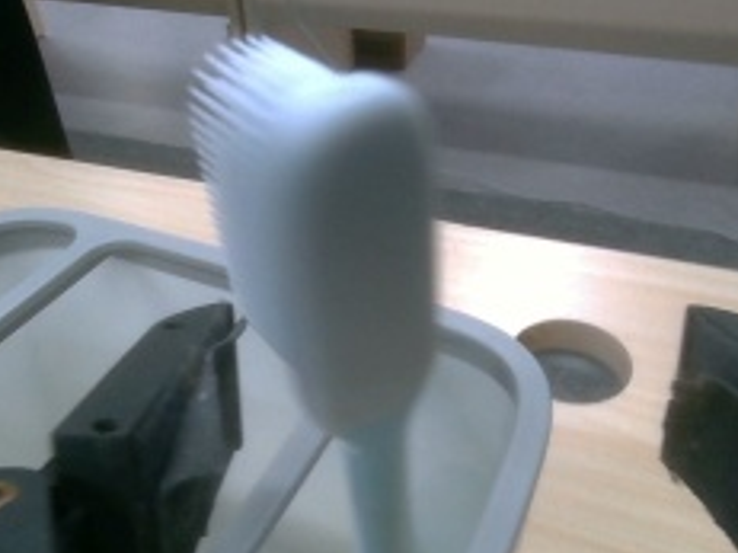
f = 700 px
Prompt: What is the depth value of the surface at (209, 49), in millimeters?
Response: 2464

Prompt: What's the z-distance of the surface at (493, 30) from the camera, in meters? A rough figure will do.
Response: 1.48

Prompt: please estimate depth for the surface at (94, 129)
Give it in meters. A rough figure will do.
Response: 2.02

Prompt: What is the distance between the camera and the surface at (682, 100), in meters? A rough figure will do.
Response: 2.03

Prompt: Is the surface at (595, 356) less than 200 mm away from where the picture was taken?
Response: No.

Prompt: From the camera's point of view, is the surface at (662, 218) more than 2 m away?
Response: No.

